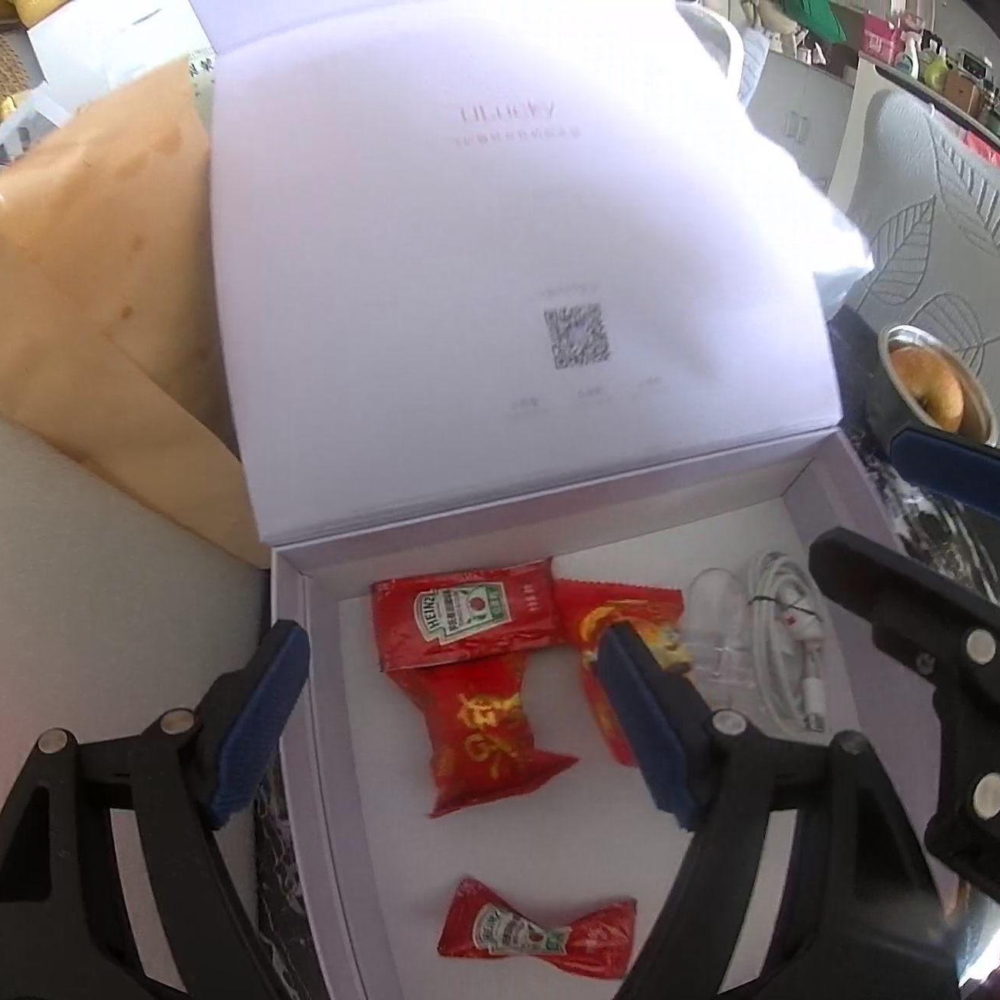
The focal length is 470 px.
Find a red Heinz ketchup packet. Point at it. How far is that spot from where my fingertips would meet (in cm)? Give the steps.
Where the fingertips would meet: pixel (454, 618), depth ≈ 13.1 cm
Red Heinz ketchup packet: pixel (470, 613), depth ≈ 16.9 cm
Forward = object depth - fingertip depth = 16.9 - 13.1 = 3.8 cm
Right of the fingertips ≈ 0.6 cm
Down from the fingertips ≈ 0.8 cm
Straight-line distance = √(forward² + right² + down²) = √(3.8² + 0.6² + 0.8²) = 3.9 cm
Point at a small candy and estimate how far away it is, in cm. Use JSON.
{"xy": [487, 756], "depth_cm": 13.5}
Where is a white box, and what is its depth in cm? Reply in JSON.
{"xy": [572, 847], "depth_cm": 13.5}
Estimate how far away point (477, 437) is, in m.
0.14
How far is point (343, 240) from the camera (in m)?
0.13
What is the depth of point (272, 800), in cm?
15.6
